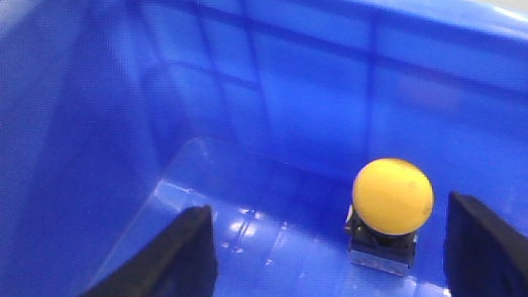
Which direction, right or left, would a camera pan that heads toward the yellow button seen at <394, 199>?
Right
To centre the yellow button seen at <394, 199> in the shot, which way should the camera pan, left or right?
Right
